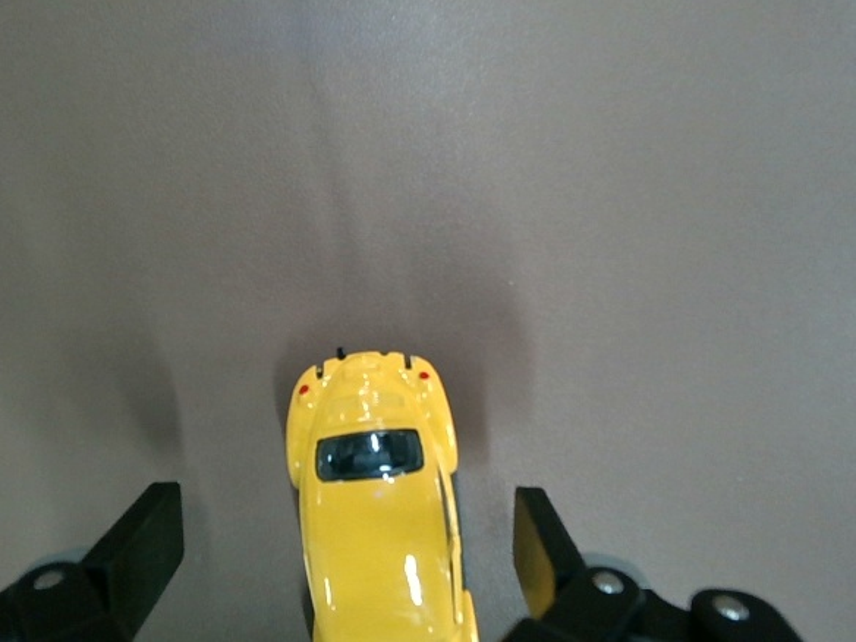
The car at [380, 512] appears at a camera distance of 139 millimeters.
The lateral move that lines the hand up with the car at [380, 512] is 8 millimeters right.
